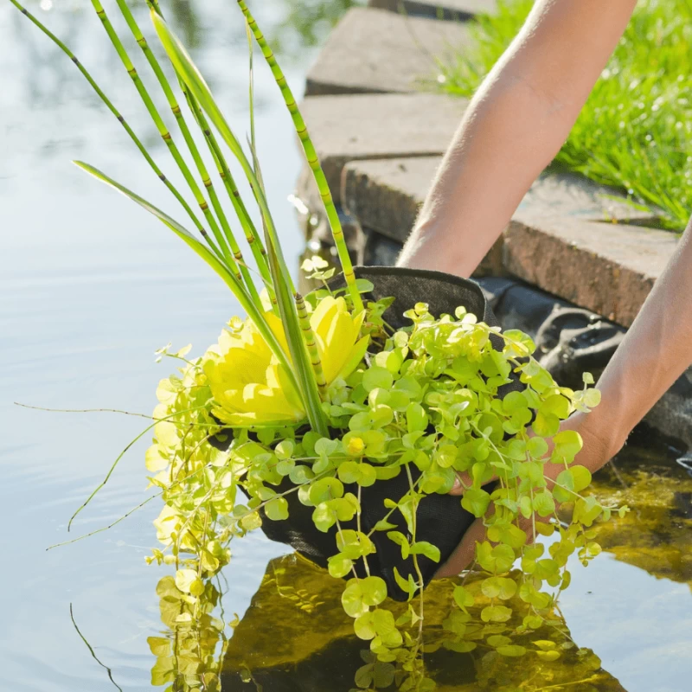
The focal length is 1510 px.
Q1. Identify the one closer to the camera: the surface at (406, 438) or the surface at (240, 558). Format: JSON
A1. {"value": "surface at (406, 438)"}

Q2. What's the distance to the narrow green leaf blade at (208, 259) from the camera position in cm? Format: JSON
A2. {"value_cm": 116.0}

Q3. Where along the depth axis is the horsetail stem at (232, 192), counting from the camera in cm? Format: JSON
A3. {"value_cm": 116.1}

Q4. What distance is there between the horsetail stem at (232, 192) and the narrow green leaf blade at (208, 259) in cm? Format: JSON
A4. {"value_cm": 5.5}

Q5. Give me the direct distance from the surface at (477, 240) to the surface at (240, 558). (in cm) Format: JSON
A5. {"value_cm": 35.9}

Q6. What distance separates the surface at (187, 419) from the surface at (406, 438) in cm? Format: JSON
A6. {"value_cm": 20.1}

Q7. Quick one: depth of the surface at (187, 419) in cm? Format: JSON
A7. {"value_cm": 123.1}

